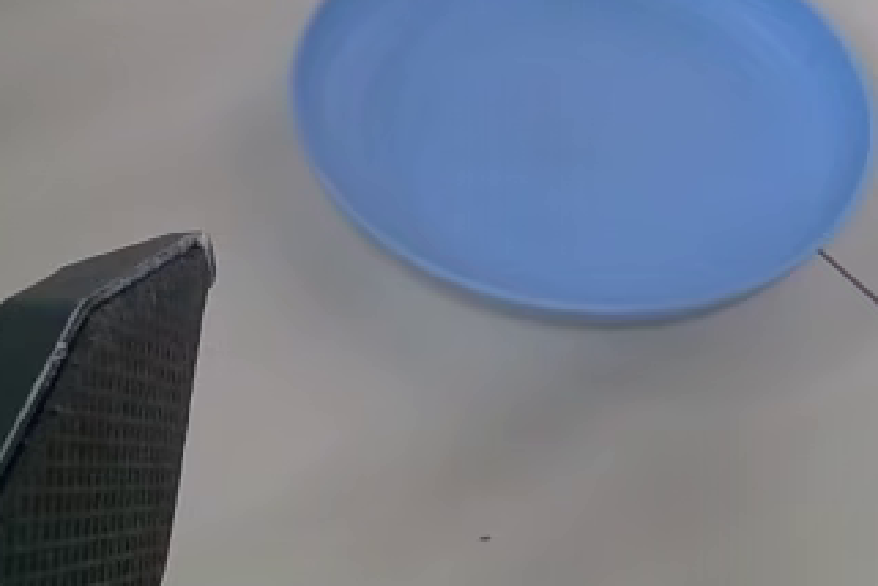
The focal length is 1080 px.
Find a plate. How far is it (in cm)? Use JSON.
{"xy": [589, 116], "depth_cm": 37.6}
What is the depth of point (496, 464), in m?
0.287
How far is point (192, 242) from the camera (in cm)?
9.8
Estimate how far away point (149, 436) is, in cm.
8.4
